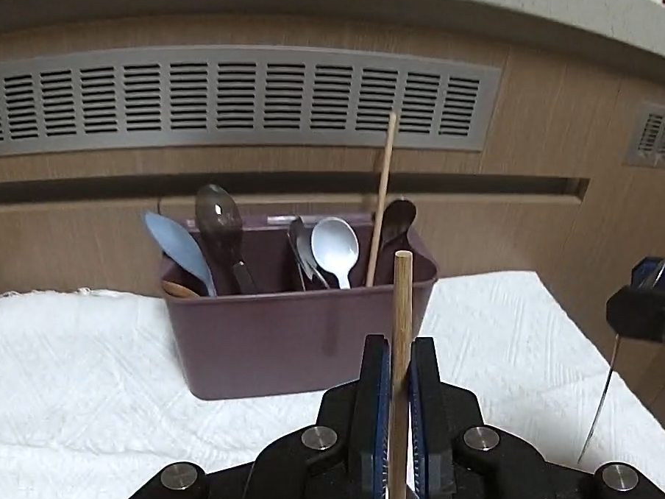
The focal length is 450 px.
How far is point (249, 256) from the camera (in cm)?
33.3
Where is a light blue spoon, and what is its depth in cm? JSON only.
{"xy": [167, 233], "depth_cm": 27.8}
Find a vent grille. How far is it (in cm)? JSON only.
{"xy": [179, 94], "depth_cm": 30.8}
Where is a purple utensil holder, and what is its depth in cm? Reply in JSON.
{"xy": [285, 340], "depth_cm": 29.3}
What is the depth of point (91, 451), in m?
0.24
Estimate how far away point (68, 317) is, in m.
0.33
